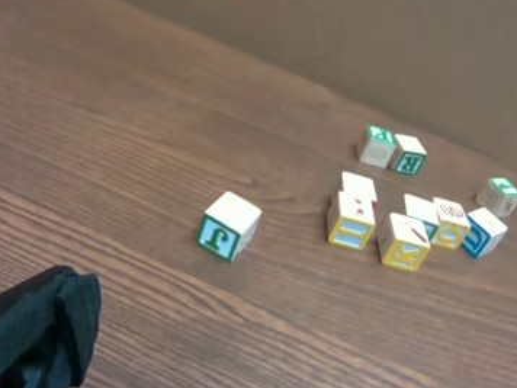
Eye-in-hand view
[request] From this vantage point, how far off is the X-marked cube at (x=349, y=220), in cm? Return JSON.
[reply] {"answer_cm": 36.2}
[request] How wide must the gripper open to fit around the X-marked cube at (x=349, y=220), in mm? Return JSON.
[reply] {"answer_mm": 39}
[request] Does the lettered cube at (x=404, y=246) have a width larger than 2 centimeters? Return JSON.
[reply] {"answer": true}
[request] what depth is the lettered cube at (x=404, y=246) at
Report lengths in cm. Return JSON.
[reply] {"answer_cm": 36.5}
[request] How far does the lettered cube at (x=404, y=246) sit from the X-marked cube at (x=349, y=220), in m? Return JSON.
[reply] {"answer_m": 0.048}
